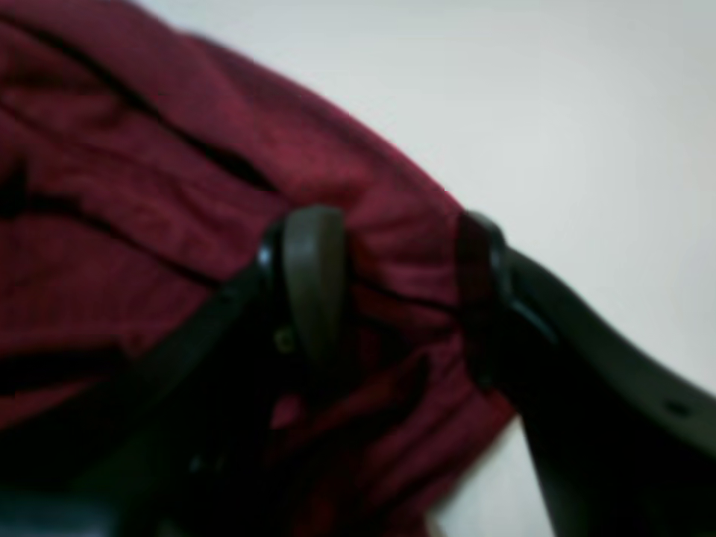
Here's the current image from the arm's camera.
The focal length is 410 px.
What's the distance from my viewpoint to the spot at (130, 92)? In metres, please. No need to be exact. The spot at (130, 92) sits about 0.13 m away.
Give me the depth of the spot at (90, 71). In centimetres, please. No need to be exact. I'd estimate 13 cm.
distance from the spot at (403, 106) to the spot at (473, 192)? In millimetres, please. Estimated: 36 mm.
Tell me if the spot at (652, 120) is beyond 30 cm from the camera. no
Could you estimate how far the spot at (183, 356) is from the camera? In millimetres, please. Estimated at 69 mm.
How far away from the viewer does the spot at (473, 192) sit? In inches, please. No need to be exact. Roughly 5 in.
